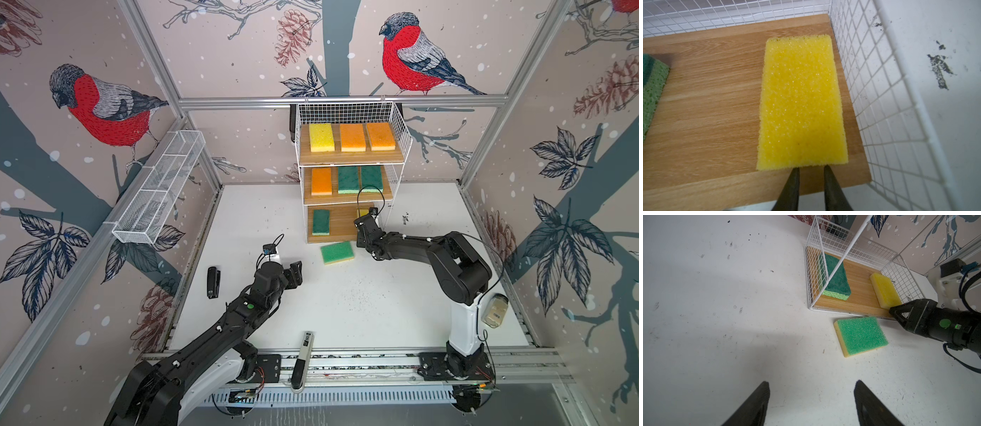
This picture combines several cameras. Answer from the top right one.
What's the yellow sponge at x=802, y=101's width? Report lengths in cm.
It's about 7 cm across.
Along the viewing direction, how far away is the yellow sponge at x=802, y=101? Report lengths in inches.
Close to 4 in.
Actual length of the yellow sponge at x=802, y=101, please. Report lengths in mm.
Estimated 114 mm.
